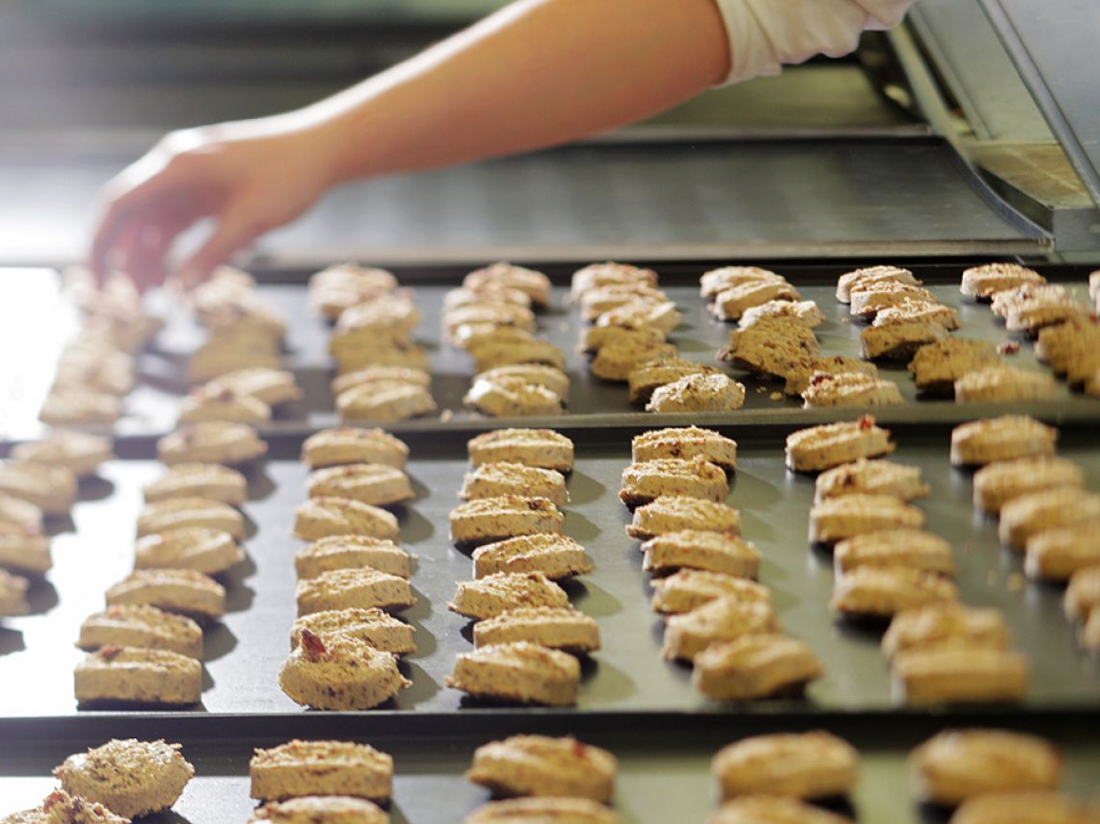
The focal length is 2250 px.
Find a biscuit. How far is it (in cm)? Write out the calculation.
Location: (544, 768)
Edges: (471, 764), (617, 772)
Size in pixels = sqrt((617 - 471)^2 + (772 - 764)^2) = 146 px
Actual size: about 6.3 cm
Depth = focal length * actual size / size in pixels = 2250 * 6.3 / 146 = 97.1 cm
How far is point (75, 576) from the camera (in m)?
1.276
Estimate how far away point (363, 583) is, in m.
1.133
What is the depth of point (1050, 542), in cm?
89.0
